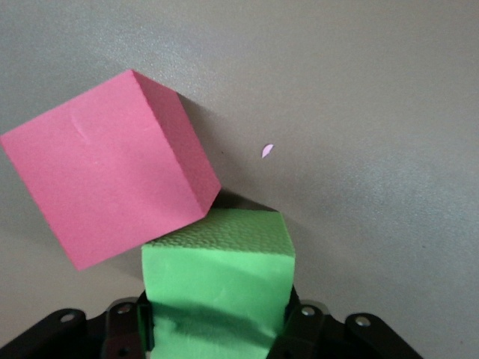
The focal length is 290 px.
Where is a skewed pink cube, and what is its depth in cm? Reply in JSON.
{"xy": [105, 170], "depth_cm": 10.6}
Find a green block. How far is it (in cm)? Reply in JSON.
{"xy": [218, 287], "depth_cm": 11.3}
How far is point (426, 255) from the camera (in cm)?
17.3
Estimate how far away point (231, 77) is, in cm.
15.7
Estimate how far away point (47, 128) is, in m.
0.105
